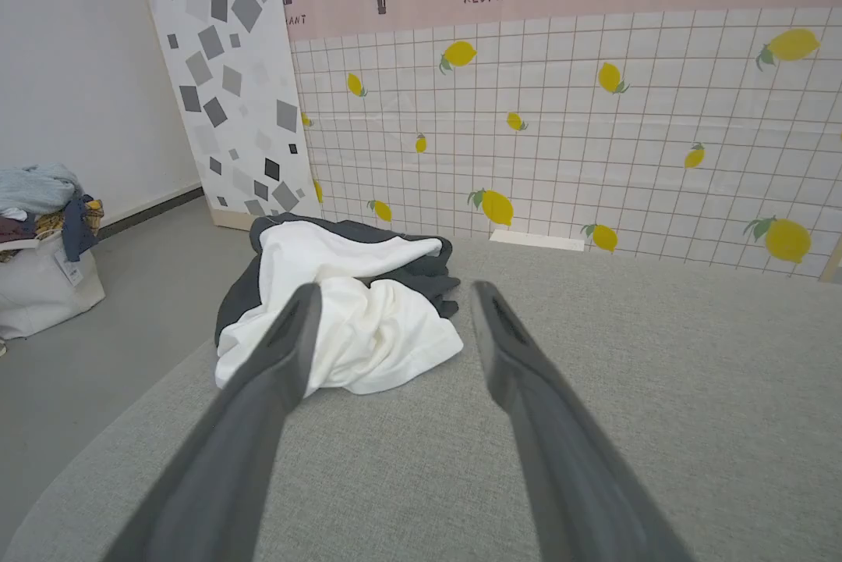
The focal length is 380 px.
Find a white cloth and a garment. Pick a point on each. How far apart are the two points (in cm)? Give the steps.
White cloth: at (386, 338), depth ≈ 29.8 cm
Garment: at (424, 275), depth ≈ 37.8 cm
Offset in the image plane ≈ 6.1 cm
Depth offset = 37.8 - 29.8 = 8.0 cm
Total distance = sqrt(offset in the image plane^2 + depth offset^2) = sqrt(6.1^2 + 8.0^2) = 10.1 cm
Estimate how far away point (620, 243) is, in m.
0.911
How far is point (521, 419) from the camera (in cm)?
7.7
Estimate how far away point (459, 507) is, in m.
0.221
